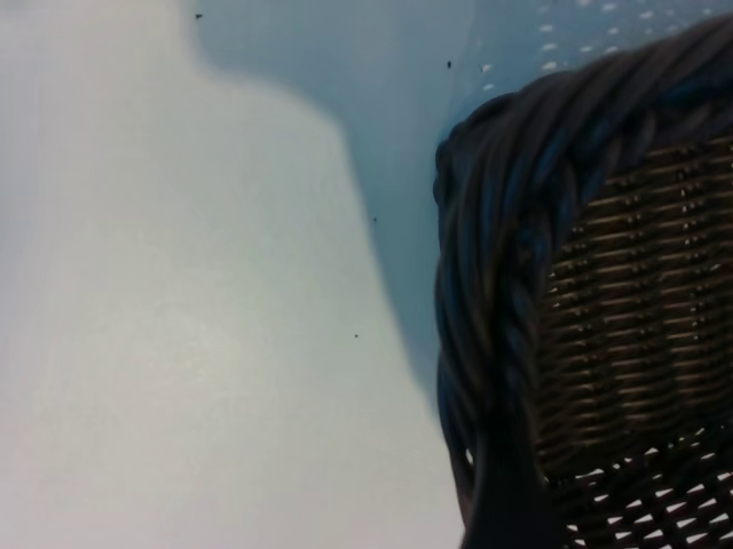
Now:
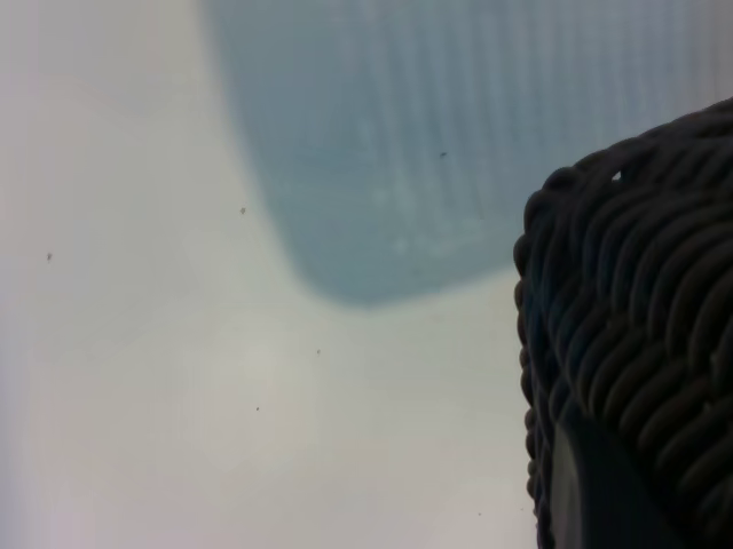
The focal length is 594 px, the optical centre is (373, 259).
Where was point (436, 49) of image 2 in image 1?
out of view
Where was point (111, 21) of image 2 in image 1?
out of view
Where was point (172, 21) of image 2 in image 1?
out of view
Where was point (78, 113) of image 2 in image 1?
out of view
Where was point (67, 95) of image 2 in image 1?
out of view
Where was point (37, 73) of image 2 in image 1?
out of view
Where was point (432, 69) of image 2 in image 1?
out of view
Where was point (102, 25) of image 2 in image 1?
out of view
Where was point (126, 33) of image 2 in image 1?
out of view
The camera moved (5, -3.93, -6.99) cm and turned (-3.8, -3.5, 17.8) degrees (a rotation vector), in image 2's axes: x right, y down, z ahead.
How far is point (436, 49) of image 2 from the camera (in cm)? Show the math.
Match in image 1: out of view, so can't triangulate
Depth ≈ 15.8 cm
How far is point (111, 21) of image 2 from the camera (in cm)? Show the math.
Match in image 1: out of view, so can't triangulate
Depth ≈ 14.4 cm
